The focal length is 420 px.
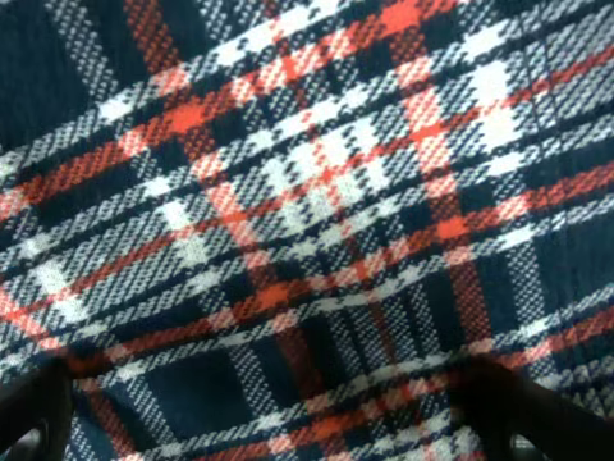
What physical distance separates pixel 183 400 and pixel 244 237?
43 millimetres

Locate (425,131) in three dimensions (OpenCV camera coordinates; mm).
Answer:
(21, -18, 75)

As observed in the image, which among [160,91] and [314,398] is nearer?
[160,91]

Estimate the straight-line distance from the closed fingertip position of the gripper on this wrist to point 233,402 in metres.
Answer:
0.013

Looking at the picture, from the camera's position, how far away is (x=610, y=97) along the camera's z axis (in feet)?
0.243

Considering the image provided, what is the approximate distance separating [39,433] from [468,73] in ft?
0.339

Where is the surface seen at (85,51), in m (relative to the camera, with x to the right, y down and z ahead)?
(-0.037, -0.030, 0.067)

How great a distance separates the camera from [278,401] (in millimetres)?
96

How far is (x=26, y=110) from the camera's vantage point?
0.070 m

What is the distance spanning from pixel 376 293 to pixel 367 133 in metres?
0.032

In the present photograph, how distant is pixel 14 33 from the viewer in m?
0.065

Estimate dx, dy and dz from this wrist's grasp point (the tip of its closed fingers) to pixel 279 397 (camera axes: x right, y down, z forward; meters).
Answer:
(-0.001, 0.004, 0.001)

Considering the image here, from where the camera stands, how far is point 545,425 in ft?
0.246

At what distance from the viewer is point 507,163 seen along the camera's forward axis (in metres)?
0.078

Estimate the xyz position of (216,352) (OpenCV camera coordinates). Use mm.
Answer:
(-20, 27, 91)

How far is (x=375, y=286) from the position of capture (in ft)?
0.281

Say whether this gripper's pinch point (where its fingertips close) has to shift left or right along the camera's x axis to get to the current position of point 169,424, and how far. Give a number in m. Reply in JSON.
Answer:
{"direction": "left", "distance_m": 0.027}

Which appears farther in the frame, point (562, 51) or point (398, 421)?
point (398, 421)

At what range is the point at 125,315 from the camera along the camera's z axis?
0.283 feet

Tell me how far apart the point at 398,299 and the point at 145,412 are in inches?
2.54

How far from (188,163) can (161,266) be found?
0.023 m

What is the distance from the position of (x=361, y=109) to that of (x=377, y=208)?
0.062 feet

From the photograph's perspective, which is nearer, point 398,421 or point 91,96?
point 91,96

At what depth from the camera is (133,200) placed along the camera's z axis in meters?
0.077
